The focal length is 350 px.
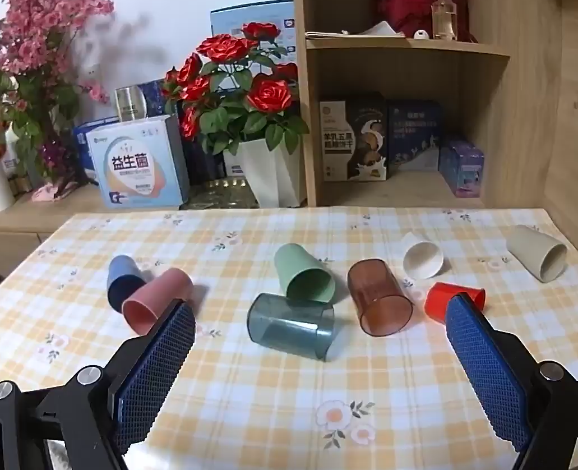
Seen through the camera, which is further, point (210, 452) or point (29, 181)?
point (29, 181)

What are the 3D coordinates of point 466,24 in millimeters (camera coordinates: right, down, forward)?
(443, -529, 673)

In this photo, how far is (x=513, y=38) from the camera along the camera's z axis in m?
0.483

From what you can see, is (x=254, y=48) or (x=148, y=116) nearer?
(x=254, y=48)

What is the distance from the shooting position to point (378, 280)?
1.392 ft

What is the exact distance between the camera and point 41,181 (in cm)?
121.0

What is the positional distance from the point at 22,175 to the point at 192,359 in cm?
122.9

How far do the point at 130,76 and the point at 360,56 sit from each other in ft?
2.507

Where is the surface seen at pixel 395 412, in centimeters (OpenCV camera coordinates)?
(10.9, 19.2, 32.4)

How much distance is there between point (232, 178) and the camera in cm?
101.6

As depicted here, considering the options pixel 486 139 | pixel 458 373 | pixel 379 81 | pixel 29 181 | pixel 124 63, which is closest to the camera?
pixel 458 373

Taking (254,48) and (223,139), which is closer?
(254,48)

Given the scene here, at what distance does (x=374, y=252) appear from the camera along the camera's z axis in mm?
588

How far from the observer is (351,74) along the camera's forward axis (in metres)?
0.887

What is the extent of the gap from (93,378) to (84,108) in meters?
1.350

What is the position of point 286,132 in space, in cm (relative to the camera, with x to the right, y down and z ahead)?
(-0.7, -18.7, 61.8)

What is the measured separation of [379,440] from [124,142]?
0.862 meters

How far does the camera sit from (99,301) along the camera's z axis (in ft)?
1.731

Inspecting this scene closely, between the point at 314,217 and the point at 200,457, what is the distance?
20.38 inches

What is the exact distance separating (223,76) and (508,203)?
65.3cm

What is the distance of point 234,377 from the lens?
0.390 meters

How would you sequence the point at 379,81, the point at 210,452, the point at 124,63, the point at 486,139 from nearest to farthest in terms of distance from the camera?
the point at 210,452, the point at 486,139, the point at 379,81, the point at 124,63

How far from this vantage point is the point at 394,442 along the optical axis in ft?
0.960
